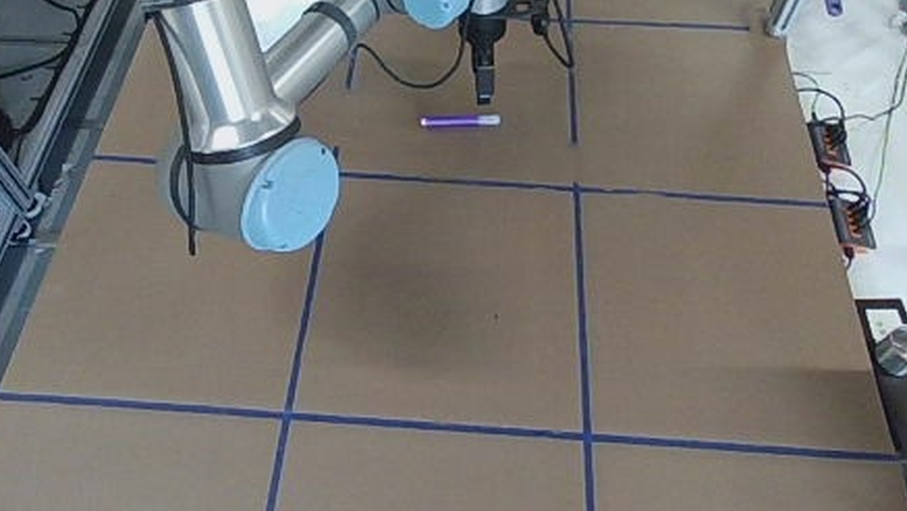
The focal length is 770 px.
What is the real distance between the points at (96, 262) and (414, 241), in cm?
48.0
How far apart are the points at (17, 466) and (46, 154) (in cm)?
145.8
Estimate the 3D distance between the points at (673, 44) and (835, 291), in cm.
54.1
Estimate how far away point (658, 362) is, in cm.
106.9
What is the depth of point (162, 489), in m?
0.970
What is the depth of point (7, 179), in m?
2.049
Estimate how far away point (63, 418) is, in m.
1.021
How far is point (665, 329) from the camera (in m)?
1.097
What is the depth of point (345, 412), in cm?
102.6
